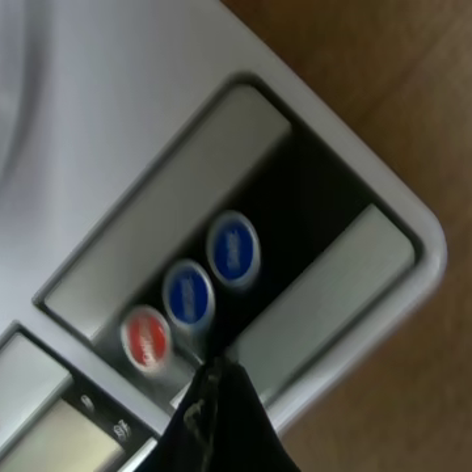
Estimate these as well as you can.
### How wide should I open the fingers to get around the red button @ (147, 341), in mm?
roughly 14 millimeters

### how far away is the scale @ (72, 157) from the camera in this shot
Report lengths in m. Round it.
roughly 0.09 meters

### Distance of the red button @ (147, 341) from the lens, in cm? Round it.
roughly 10 centimeters

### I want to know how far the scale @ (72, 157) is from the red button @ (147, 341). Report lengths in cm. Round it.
roughly 4 centimeters

